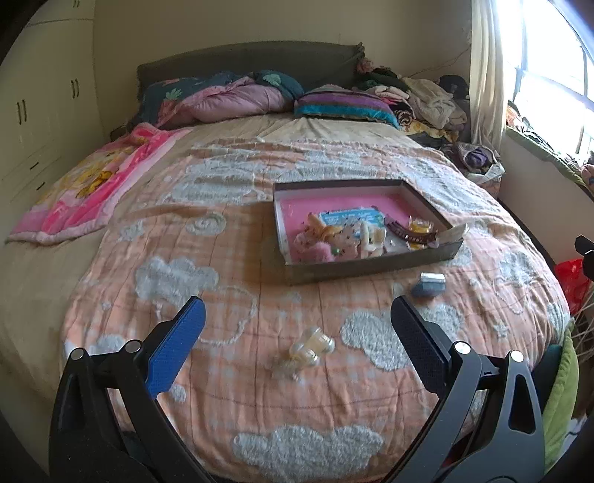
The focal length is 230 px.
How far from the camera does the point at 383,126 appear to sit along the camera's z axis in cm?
108.7

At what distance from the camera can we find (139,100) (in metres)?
1.574

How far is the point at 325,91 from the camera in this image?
1.154 m

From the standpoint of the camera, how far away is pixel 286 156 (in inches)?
25.20

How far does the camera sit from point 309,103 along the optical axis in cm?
112.3

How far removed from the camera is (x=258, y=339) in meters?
0.237

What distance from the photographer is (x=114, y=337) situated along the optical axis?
0.211 metres

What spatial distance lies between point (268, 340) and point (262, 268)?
110 millimetres

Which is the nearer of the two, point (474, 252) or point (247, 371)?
point (247, 371)

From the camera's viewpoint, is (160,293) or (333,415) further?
(160,293)

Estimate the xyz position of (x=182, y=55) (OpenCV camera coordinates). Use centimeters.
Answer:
(-108.1, -171.0, 145.0)

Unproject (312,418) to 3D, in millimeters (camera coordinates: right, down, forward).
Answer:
(17, 183, 176)

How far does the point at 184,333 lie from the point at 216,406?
167mm

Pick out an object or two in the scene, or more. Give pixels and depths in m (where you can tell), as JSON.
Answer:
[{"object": "pink floor", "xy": [334, 202], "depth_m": 0.457}, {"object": "pale clear hair clip", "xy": [311, 346]}, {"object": "pink blanket", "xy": [93, 185]}, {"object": "blue clip", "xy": [428, 285], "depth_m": 0.267}, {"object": "brown barrette", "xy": [408, 233], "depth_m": 0.339}]

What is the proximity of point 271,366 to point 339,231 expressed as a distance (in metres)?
0.210

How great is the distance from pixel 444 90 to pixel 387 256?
7.078 ft

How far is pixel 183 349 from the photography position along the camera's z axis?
82 millimetres

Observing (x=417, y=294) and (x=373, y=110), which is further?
(x=373, y=110)
